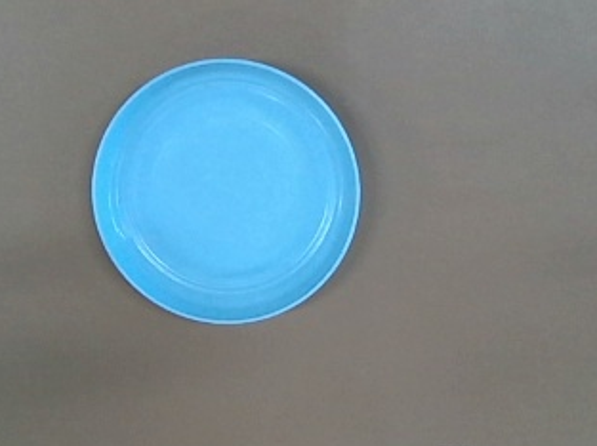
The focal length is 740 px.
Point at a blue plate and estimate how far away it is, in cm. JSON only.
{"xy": [227, 180], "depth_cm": 56.1}
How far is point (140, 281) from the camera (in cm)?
55.6
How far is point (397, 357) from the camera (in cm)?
58.5
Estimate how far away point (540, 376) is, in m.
0.588
